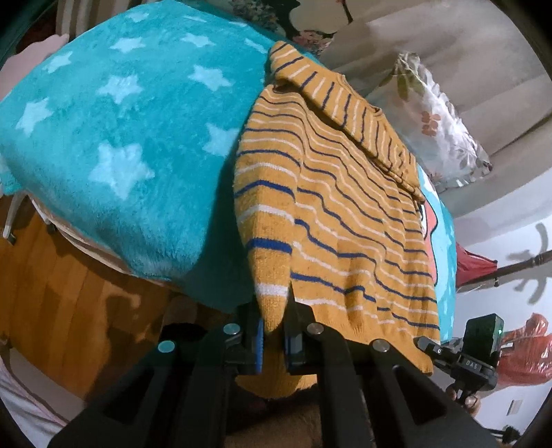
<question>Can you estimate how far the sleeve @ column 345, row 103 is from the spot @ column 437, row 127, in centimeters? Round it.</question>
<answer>32</answer>
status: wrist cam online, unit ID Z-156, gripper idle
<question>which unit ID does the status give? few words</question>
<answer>Unit ID Z-156</answer>
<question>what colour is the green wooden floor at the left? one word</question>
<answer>Brown</answer>
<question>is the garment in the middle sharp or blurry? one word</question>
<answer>Sharp</answer>
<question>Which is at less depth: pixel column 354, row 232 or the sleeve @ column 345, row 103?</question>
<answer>pixel column 354, row 232</answer>
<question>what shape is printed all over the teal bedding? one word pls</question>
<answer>Stars</answer>
